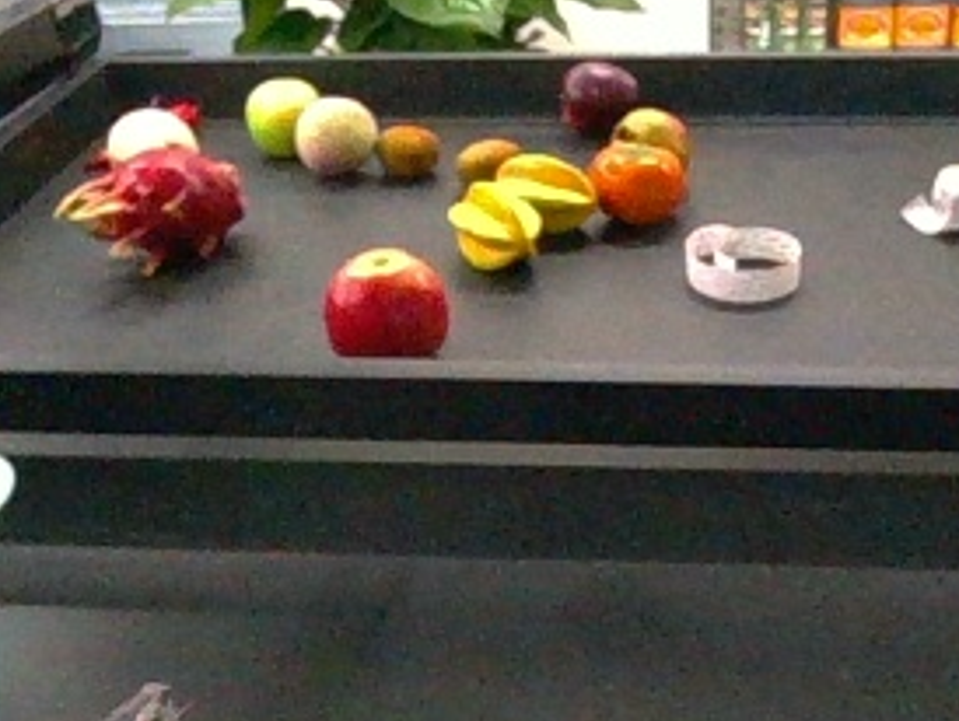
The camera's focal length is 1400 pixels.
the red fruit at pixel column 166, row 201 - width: 11 cm
